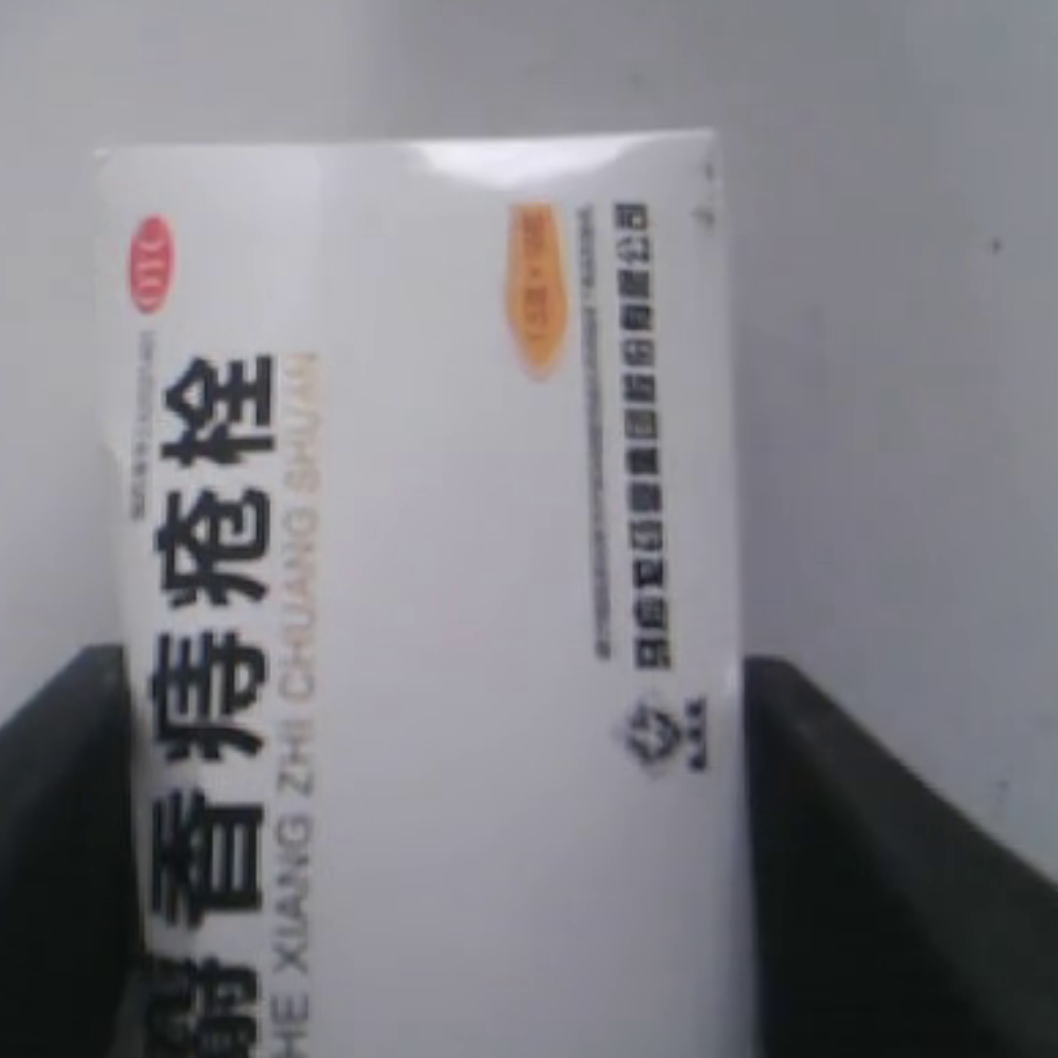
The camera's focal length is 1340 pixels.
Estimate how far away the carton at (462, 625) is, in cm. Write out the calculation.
True size ≈ 4.7 cm
Opposite edges: (124, 637), (740, 616)
Size in the image = √((740 - 124)² + (637 - 616)²) = 616 px
Depth = focal length · true size / size in the image = 1340 · 4.7 / 616 = 10.2 cm
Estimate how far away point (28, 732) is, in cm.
9.7
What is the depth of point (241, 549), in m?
0.103
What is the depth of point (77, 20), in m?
0.171
